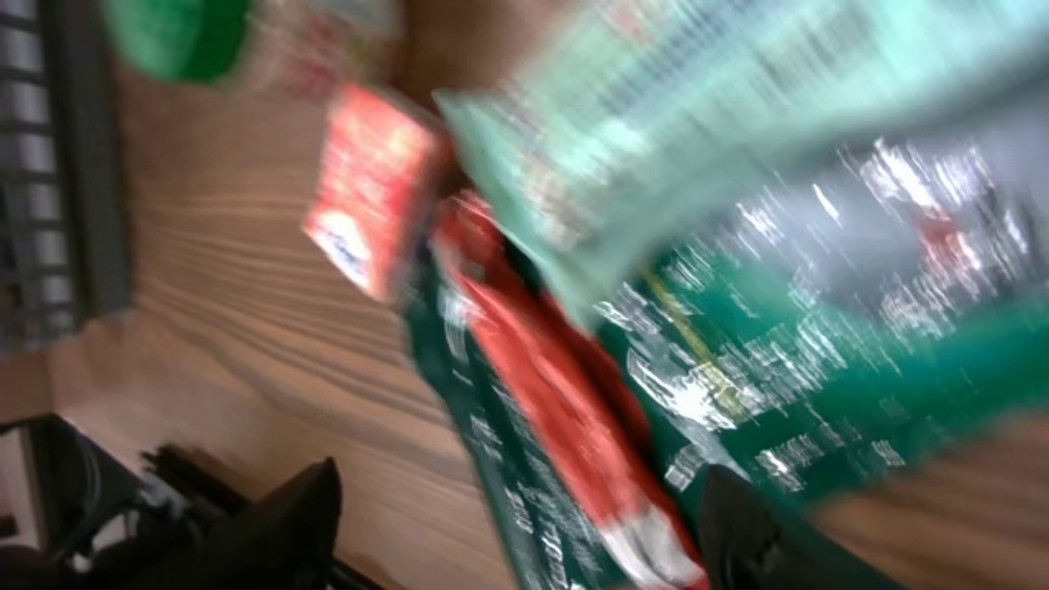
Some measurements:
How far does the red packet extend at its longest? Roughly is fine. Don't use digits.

Seventy-seven millimetres.

